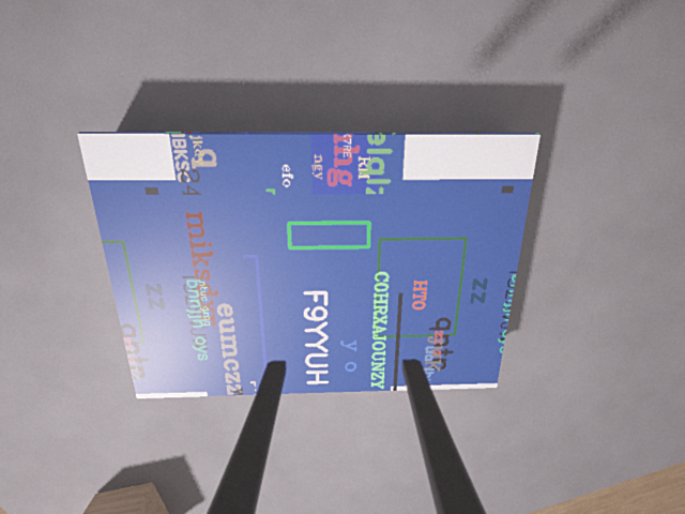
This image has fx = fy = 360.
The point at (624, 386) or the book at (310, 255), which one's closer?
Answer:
The book at (310, 255) is in front.
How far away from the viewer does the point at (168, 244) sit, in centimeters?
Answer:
Roughly 18.3 cm from the viewpoint.
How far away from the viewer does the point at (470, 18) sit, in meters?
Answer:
0.184 m or so.
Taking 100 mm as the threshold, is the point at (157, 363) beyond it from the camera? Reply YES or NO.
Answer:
YES
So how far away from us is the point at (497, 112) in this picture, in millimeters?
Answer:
Approximately 200 mm.
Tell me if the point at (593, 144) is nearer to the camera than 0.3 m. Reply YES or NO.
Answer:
YES
